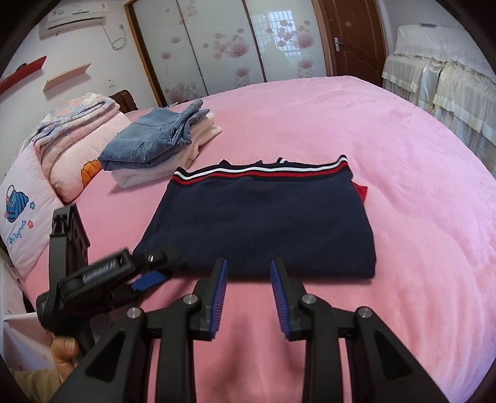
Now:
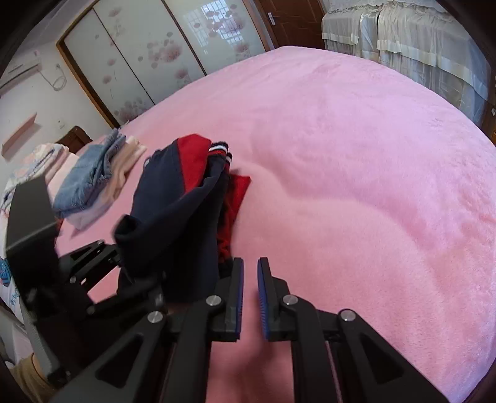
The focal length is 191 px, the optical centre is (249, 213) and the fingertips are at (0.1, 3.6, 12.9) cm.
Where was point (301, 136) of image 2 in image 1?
[399, 169]
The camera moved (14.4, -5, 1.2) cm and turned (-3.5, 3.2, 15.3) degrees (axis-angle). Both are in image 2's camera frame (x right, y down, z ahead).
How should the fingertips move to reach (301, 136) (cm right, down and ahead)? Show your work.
In image 1: (399, 169)
Lens distortion: too large to triangulate
Depth ≈ 25.0 cm
Right of the camera ≈ 7.5 cm
Down from the camera ≈ -11.1 cm
Offset = (right, down, depth) - fingertips = (7.5, -11.1, 25.0) - (0.1, 3.6, 12.9) = (7.4, -14.7, 12.1) cm
Between the fingers? no
